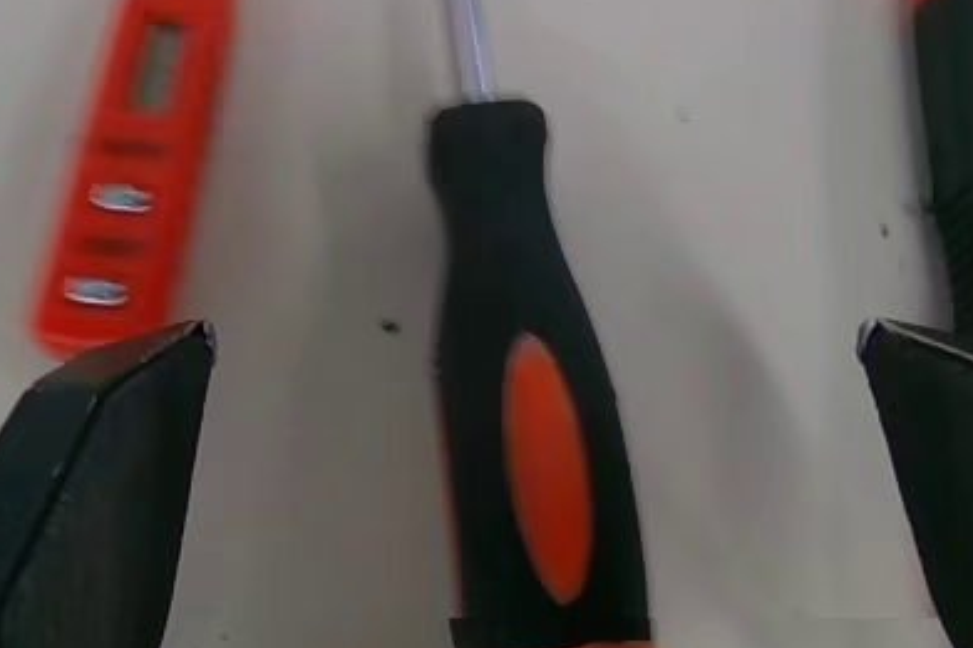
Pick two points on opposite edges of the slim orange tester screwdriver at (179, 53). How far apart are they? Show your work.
Real size ≈ 1.6 cm
Endpoints: (111, 35), (224, 65)
Size in the image = √((224 − 111)² + (65 − 35)²) = 117 px
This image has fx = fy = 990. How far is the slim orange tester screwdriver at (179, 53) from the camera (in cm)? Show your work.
Depth = focal length × real size / size in the image = 990 × 1.6 / 117 = 13.5 cm
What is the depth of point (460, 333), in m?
0.127
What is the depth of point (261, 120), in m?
0.147
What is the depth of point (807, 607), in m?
0.126
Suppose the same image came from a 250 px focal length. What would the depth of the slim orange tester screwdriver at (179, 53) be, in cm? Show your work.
Depth = focal length × real size / size in the image = 250 × 1.6 / 117 = 3.4 cm
